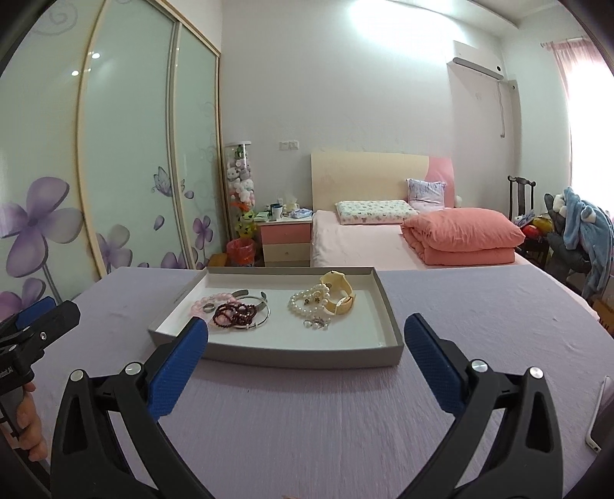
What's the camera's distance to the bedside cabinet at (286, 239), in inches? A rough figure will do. ~82in
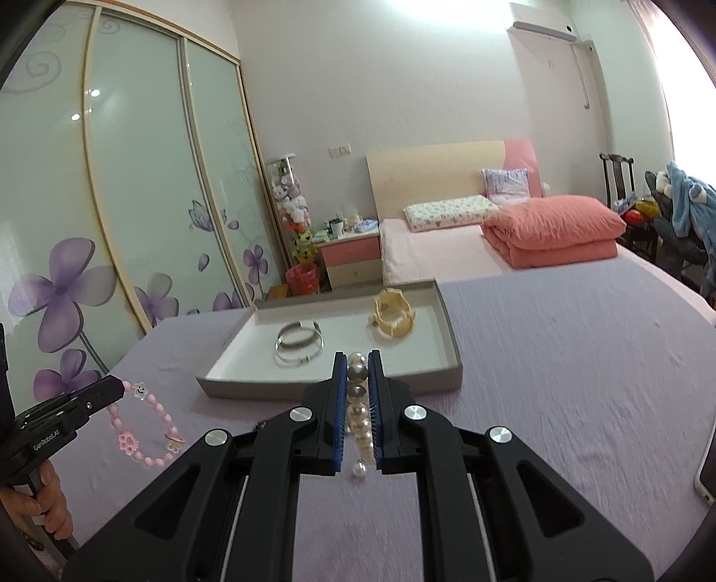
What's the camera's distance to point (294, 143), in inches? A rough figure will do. ~82in
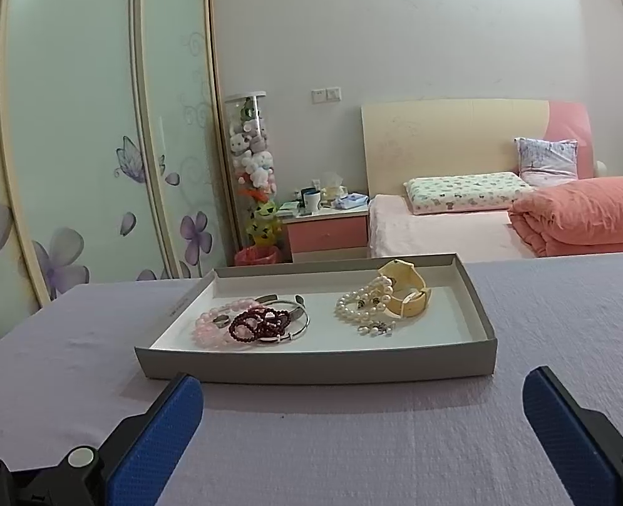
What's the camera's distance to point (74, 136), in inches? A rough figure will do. ~44in
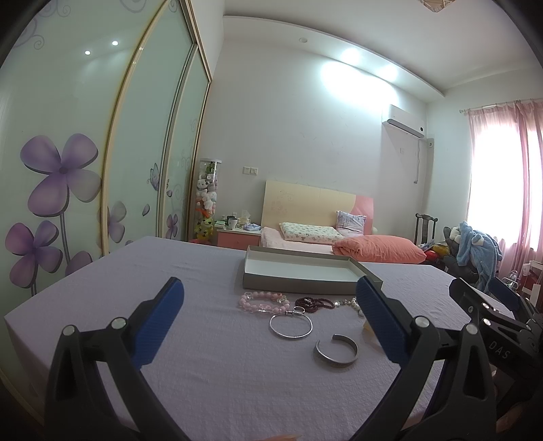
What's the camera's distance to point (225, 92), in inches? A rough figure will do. ~89in
